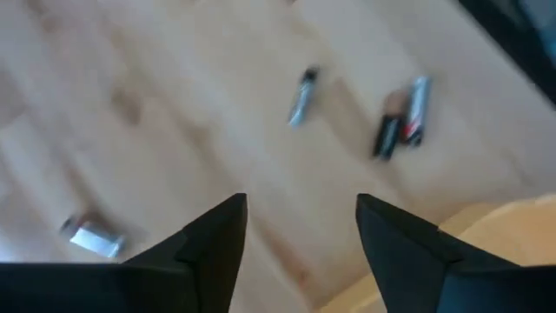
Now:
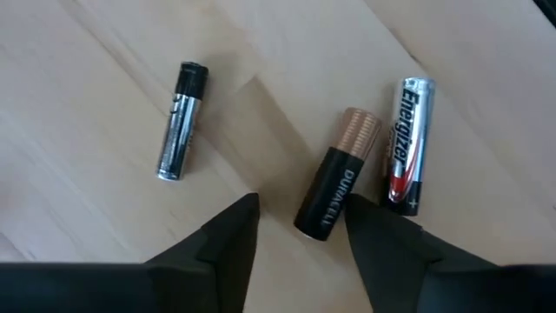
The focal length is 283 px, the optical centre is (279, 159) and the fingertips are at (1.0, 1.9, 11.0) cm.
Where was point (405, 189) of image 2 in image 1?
[413, 129]
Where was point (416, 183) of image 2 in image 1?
[420, 125]
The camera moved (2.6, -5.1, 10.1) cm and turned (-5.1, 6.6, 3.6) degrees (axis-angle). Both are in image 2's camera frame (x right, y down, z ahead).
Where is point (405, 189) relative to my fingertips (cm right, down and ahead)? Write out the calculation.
In image 1: (413, 129)
Lens distortion: small
With the camera's turn undone = (413, 129) rotated by (5.1, -6.6, -3.6) degrees = (374, 98)
Shift in y = 98 - 189 = -91 px
Pixels from centre = 98 - 159 = -61 px
Depth = (focal length * move down - pixels from centre * move ahead) / shift = (283 * (-5.1) - (-61) * 10.1) / (-91) = (-1443.3 - (-616.1)) / (-91) = -827.2 / (-91) = 9.1 cm
Right of the camera = (x - centre x) * depth / focal length = (405 - 279) * 9.1 / 283 = 4.1 cm
Down from the camera = (y - centre y) * depth / focal length = (189 - 159) * 9.1 / 283 = 1.0 cm
Offset = (right, down, depth) - fingertips = (4.1, 1.0, 9.1) - (1.0, 1.9, 11.0) = (3.1, -0.9, -1.9) cm
Is that point where the fingertips would close? maybe
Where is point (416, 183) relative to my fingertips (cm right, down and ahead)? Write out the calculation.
In image 1: (420, 125)
Lens distortion: small
With the camera's turn undone = (420, 125) rotated by (5.1, -6.6, -3.6) degrees = (380, 94)
Shift in y = 94 - 183 = -89 px
Pixels from centre = 94 - 159 = -65 px
Depth = (focal length * move down - pixels from centre * move ahead) / shift = (283 * (-5.1) - (-65) * 10.1) / (-89) = (-1443.3 - (-656.5)) / (-89) = -786.8 / (-89) = 8.8 cm
Right of the camera = (x - centre x) * depth / focal length = (416 - 279) * 8.8 / 283 = 4.3 cm
Down from the camera = (y - centre y) * depth / focal length = (183 - 159) * 8.8 / 283 = 0.7 cm
Offset = (right, down, depth) - fingertips = (4.3, 0.7, 8.8) - (1.0, 1.9, 11.0) = (3.3, -1.2, -2.2) cm
Is that point where the fingertips would close? no
